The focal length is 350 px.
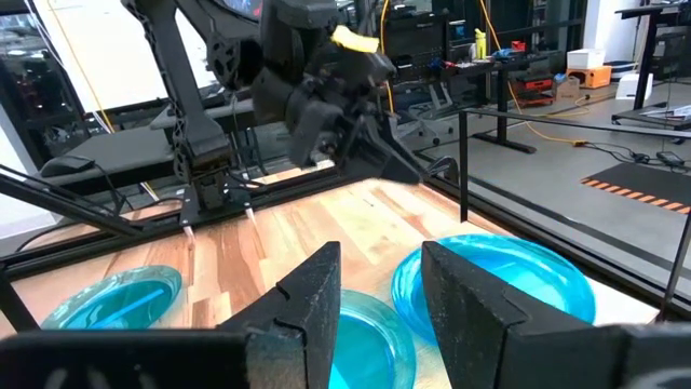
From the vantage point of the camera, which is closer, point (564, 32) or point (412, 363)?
point (412, 363)

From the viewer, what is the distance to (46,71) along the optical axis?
8.367 ft

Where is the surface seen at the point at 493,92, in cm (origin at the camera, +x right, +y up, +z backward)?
(143.1, 103.6, -356.5)

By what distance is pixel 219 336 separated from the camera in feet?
0.12

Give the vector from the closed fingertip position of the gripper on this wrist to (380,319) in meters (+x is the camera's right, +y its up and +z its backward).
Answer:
(0.013, -0.086, -0.186)

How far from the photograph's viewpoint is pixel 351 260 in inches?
18.47

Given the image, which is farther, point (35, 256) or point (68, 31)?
point (68, 31)

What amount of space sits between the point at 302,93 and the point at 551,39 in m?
5.08

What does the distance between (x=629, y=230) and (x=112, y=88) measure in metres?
3.34

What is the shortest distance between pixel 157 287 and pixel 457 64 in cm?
264.1

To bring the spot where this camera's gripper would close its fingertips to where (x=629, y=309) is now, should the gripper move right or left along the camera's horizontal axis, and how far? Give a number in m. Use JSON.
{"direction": "right", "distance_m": 0.233}

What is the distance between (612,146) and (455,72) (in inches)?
61.84

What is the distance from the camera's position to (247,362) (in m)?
0.04

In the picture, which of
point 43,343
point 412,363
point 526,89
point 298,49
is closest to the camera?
point 43,343

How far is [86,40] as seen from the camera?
2.27 metres

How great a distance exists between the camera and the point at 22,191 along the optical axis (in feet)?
1.68

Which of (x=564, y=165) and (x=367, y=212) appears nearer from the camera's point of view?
(x=367, y=212)

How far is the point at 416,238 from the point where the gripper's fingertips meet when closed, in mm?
397

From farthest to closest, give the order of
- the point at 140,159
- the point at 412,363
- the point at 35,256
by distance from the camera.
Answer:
1. the point at 140,159
2. the point at 35,256
3. the point at 412,363

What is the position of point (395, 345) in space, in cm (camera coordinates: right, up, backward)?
(3.3, -11.5, -26.9)

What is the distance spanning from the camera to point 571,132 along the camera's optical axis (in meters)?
3.35

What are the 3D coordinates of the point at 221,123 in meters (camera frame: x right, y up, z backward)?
(-0.340, 0.184, -0.915)

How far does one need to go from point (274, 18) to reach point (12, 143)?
131.60 inches

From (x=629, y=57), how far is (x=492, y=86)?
2335 millimetres

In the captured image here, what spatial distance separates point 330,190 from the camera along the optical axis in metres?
0.69

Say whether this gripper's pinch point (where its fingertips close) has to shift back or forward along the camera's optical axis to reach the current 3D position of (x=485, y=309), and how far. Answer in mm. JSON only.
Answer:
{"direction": "back", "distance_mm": 42}

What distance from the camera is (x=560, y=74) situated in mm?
4562
